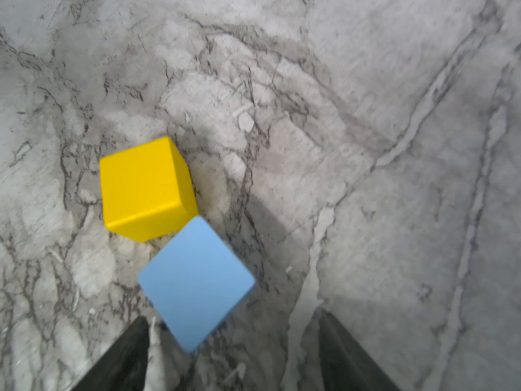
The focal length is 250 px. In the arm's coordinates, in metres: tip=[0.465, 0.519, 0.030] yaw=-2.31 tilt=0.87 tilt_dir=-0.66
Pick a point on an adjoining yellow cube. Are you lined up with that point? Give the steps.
Adjoining yellow cube: pixel (149, 204)
Going straight down, the gripper lands at: (238, 329)
Error right in the image ≈ -0.031 m
Error up in the image ≈ 0.042 m
Image right, in the arm's axes = (cos(yaw), sin(yaw)) = (cos(-2.31), sin(-2.31)) = (-0.674, -0.739)
Image up, in the arm's axes = (-sin(yaw), cos(yaw)) = (0.739, -0.674)
Move = error right × image right + error up × image up = -0.031 × (-0.674, -0.739) + 0.042 × (0.739, -0.674) = (0.052, -0.005) m
Target = tip + move = (0.465, 0.519) + (0.052, -0.005) = (0.517, 0.514) m
Distance to move = √(0.052² + (-0.005)²) = 0.052 m
Lined up (within 0.02 m)? 0.052 ≥ 0.02, so no
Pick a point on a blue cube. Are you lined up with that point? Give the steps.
Blue cube: pixel (195, 279)
Going straight down, the gripper lands at: (238, 329)
Error right in the image ≈ -0.012 m
Error up in the image ≈ 0.016 m
Image right, in the arm's axes = (cos(yaw), sin(yaw)) = (cos(-2.31), sin(-2.31)) = (-0.674, -0.739)
Image up, in the arm's axes = (-sin(yaw), cos(yaw)) = (0.739, -0.674)
Move = error right × image right + error up × image up = -0.012 × (-0.674, -0.739) + 0.016 × (0.739, -0.674) = (0.020, -0.002) m
Target = tip + move = (0.465, 0.519) + (0.020, -0.002) = (0.485, 0.517) m
Distance to move = √(0.020² + (-0.002)²) = 0.02010 m
Lined up (within 0.02 m)? 0.02010 ≥ 0.02, so no
